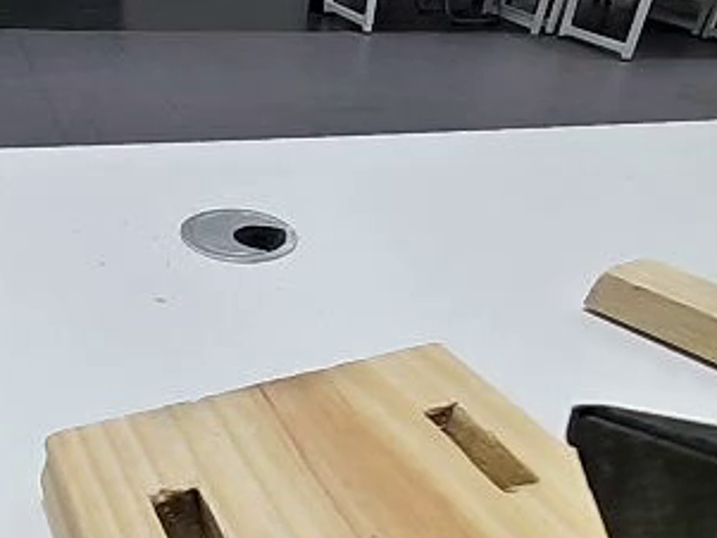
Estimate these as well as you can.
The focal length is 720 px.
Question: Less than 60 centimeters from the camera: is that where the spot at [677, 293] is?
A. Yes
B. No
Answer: A. Yes

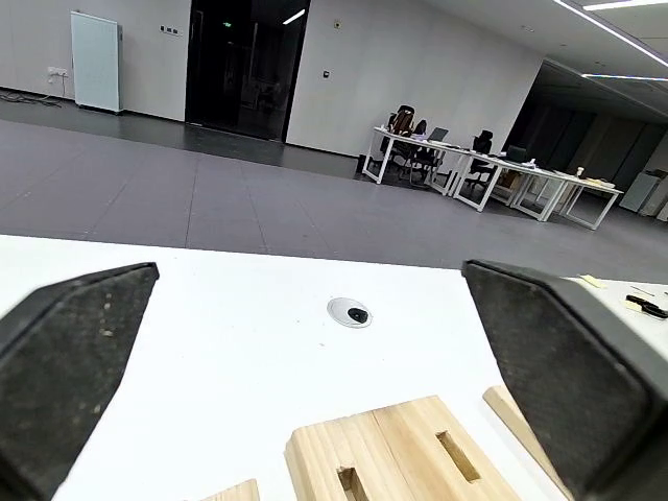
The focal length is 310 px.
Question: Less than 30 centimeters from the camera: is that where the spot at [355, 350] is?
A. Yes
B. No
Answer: B. No

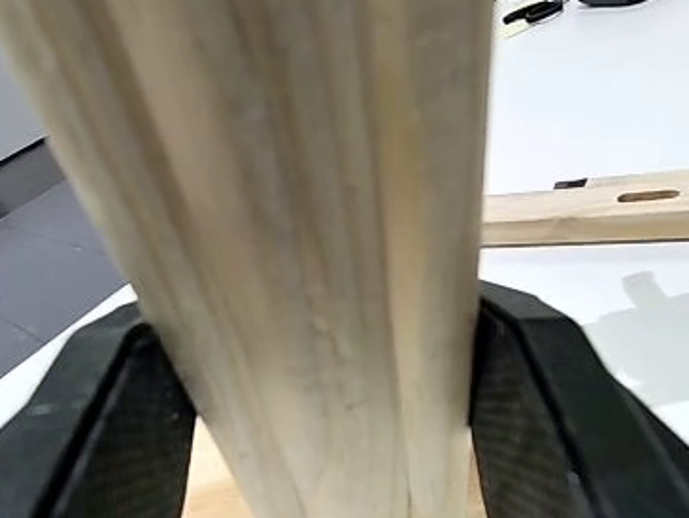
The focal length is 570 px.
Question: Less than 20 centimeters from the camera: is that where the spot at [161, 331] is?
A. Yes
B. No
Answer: A. Yes

